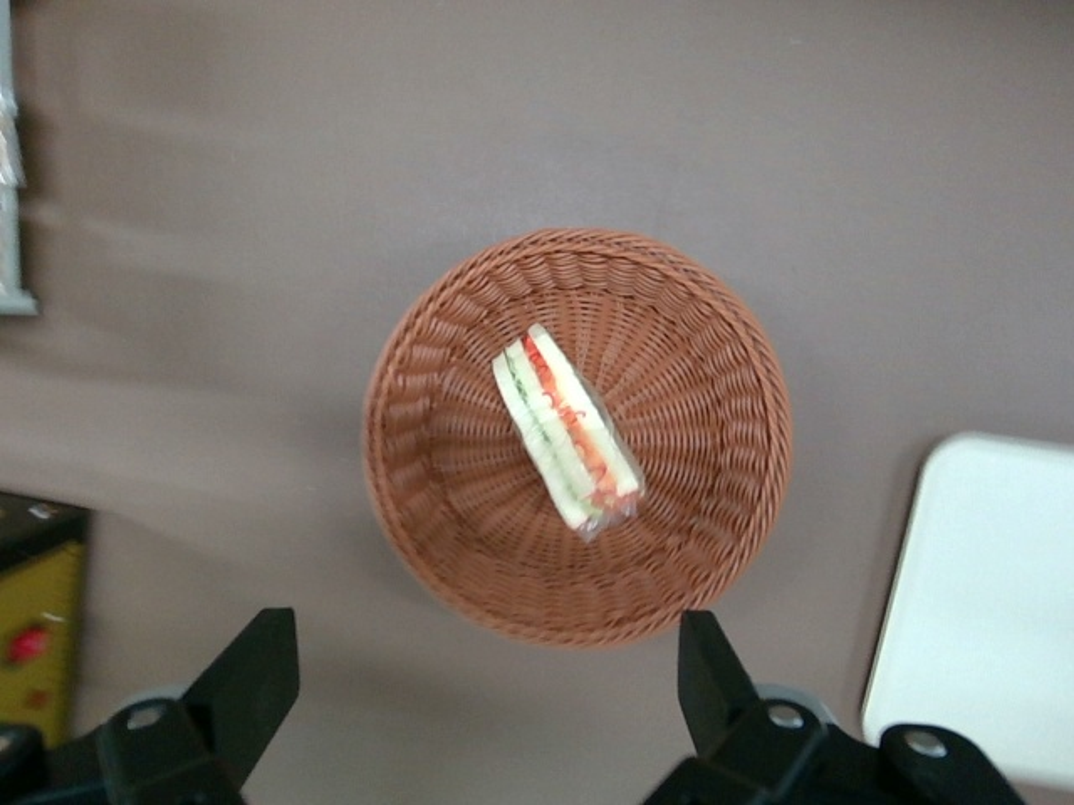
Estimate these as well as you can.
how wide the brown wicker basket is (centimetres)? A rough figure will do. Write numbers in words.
Twenty-nine centimetres.
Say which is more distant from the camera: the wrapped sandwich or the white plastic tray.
The white plastic tray.
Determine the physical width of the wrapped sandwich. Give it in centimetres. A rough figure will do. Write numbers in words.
Five centimetres.
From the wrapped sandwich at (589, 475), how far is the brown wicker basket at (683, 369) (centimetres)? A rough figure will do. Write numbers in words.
Fourteen centimetres.
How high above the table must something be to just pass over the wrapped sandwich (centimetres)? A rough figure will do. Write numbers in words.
Thirteen centimetres.
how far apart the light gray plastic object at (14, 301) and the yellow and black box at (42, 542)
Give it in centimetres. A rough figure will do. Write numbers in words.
Eighteen centimetres.
